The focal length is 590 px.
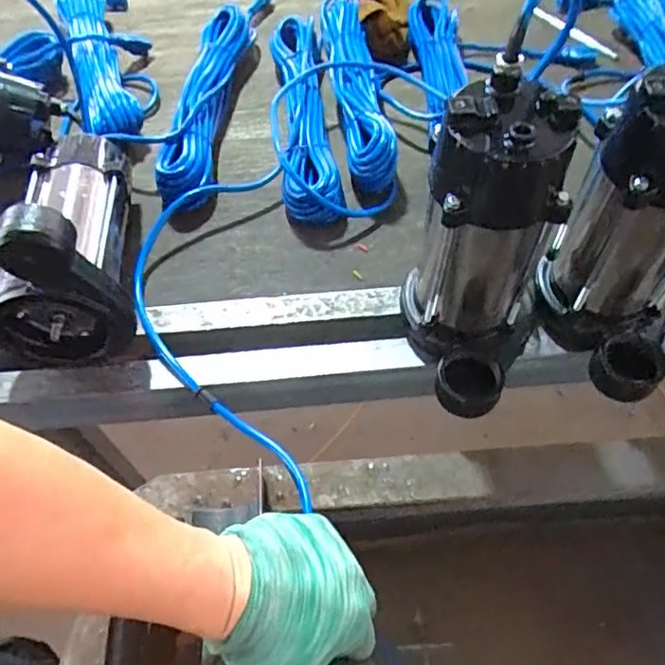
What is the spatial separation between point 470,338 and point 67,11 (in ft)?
2.563

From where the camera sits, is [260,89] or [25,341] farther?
[260,89]

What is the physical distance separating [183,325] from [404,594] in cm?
35.5

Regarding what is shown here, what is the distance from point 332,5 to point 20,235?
0.572m

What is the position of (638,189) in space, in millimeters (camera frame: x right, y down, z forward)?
(211, -98, 409)

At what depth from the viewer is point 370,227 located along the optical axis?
665 millimetres

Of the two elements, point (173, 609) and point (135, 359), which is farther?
point (135, 359)

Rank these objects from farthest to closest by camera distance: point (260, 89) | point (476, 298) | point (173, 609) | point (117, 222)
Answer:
1. point (260, 89)
2. point (117, 222)
3. point (476, 298)
4. point (173, 609)

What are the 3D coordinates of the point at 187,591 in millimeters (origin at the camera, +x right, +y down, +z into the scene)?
(-80, 142, 325)

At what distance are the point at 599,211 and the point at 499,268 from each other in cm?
9.3

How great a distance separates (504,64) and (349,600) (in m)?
0.362

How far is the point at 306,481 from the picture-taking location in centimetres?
50.5

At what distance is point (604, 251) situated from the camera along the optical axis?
1.636ft

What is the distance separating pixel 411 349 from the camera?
1.848ft

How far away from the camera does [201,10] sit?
0.940m

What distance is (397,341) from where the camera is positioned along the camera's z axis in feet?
1.881

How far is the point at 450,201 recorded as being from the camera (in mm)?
407

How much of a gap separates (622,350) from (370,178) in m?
0.324

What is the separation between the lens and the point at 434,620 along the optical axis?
60.5 centimetres

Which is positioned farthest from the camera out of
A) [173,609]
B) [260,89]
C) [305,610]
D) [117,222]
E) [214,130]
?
[260,89]

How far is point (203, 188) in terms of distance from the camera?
0.671 m

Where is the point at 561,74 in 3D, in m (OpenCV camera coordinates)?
(0.297, -0.335, 0.772)

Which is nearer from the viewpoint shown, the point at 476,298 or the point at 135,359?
the point at 476,298
